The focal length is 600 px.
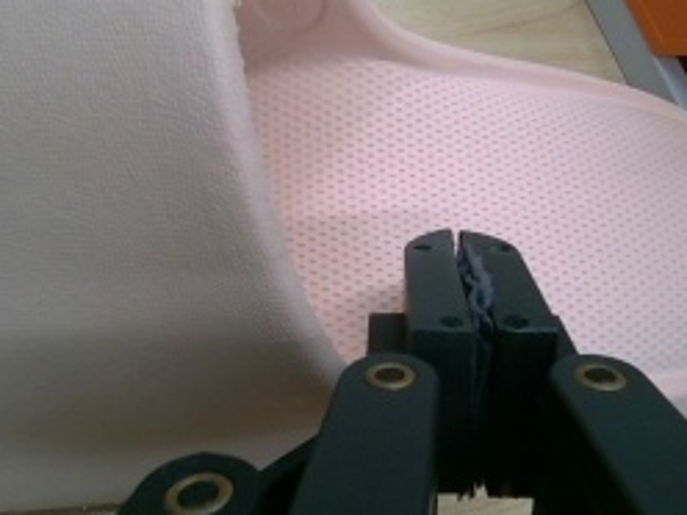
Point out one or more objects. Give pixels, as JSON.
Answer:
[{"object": "dotted footbed", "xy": [558, 161]}, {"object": "wide strap", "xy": [18, 220]}]

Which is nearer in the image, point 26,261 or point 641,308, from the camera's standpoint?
point 26,261

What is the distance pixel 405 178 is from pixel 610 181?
0.154 ft

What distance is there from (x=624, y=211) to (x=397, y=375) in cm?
7.4

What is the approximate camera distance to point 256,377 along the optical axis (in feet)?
0.248

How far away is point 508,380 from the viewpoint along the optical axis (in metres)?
0.081

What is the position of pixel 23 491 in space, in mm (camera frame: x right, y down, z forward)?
(-52, 38, 101)

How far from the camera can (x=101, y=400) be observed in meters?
0.087

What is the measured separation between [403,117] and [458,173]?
0.071 feet

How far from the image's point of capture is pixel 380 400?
0.226 ft

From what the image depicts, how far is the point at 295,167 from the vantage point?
123 mm

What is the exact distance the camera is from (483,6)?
0.599ft

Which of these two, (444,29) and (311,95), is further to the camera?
(444,29)

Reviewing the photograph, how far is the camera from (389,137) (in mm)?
130

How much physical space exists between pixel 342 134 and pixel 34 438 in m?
0.079

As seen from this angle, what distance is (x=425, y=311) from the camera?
0.083m

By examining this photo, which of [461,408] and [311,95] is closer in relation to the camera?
[461,408]

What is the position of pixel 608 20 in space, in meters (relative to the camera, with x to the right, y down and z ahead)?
(0.085, -0.076, 0.188)
